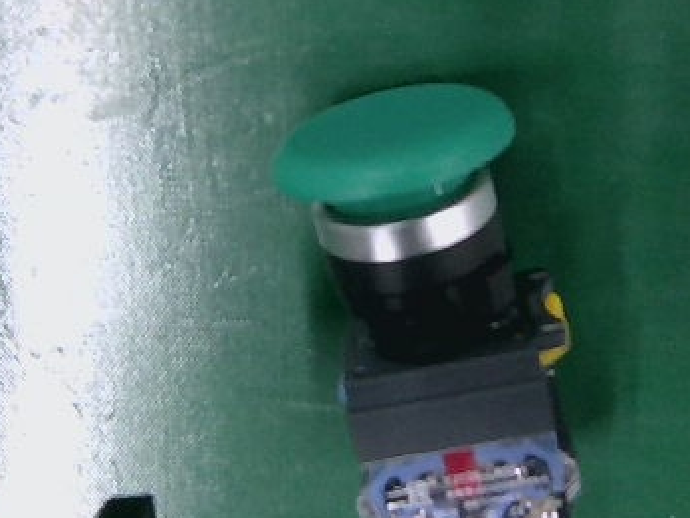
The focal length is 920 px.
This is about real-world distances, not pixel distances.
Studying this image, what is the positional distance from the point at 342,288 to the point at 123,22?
0.195 ft

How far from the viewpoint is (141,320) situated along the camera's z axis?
6.98 inches

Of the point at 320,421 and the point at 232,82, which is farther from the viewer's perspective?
the point at 320,421

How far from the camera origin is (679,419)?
17.2cm

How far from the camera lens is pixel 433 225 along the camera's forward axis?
141 mm

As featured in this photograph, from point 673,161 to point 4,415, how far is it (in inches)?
5.34

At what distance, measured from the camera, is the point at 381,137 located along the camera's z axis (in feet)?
0.473

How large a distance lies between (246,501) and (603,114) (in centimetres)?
10.2

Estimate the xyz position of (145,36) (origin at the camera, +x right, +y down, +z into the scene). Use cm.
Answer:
(-3.5, -3.9, 15.8)

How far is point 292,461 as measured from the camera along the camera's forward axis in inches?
7.25

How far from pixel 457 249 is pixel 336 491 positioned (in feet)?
0.217

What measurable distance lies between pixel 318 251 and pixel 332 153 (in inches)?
1.11

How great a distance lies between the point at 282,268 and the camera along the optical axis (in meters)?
0.171

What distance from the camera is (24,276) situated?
177 millimetres

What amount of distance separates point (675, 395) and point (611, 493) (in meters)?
0.023

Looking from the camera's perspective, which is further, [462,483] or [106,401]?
[106,401]

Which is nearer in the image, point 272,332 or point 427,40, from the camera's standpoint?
point 427,40

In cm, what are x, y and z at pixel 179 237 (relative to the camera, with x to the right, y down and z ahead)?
(-3.0, -0.4, 17.1)

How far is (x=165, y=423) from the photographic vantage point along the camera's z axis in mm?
184

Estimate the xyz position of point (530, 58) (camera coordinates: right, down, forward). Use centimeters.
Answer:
(3.1, -3.4, 15.2)

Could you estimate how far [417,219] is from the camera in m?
0.141
